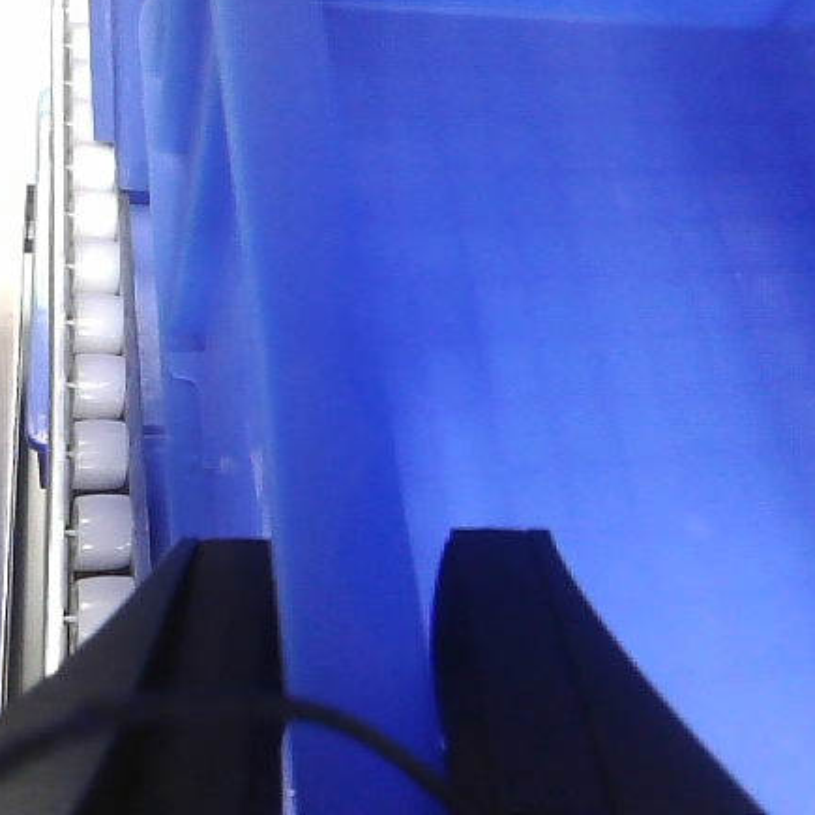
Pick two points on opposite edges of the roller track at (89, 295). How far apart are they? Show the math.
Actual span ≈ 3.8 cm
Endpoints: (52, 295), (129, 296)
Span in the image = √((129 − 52)² + (296 − 295)²) = 77 px
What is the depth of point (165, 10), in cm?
23.4
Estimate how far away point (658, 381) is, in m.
0.302
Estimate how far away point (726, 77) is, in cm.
37.1
